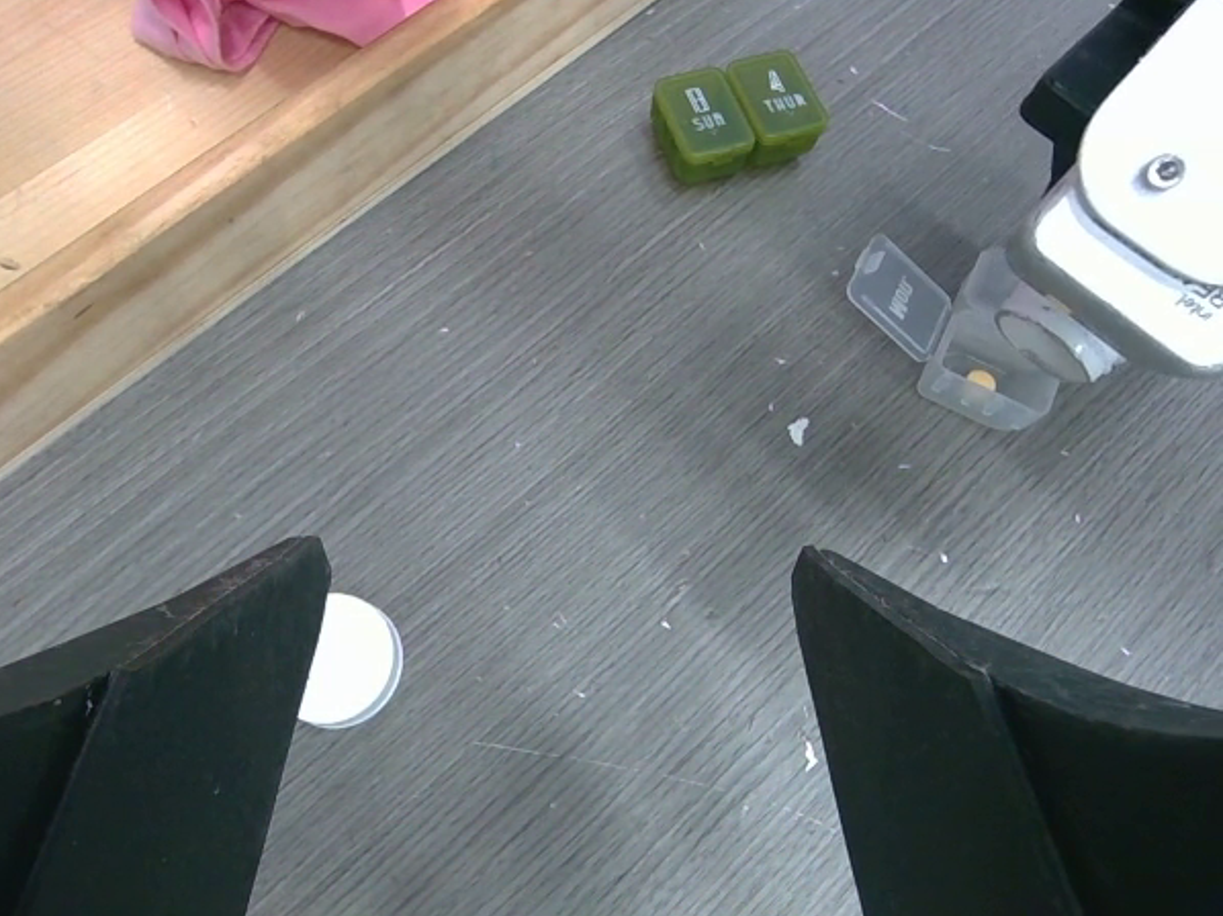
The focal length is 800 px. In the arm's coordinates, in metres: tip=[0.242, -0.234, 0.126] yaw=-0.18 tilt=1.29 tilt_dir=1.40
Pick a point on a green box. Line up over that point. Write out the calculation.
Green box: pixel (702, 127)
Going straight down, the gripper lands at: (563, 661)
Error right in the image ≈ 0.050 m
Error up in the image ≈ 0.188 m
Image right, in the arm's axes = (cos(yaw), sin(yaw)) = (cos(-0.18), sin(-0.18)) = (0.984, -0.179)
Image up, in the arm's axes = (-sin(yaw), cos(yaw)) = (0.179, 0.984)
Move = error right · image right + error up · image up = 0.050 · (0.984, -0.179) + 0.188 · (0.179, 0.984) = (0.083, 0.176) m
Target = tip + move = (0.242, -0.234) + (0.083, 0.176) = (0.325, -0.058) m
Distance to move = √(0.083² + 0.176²) = 0.195 m
Lined up to begin with (within 0.02 m)? 0.195 ≥ 0.02, so no
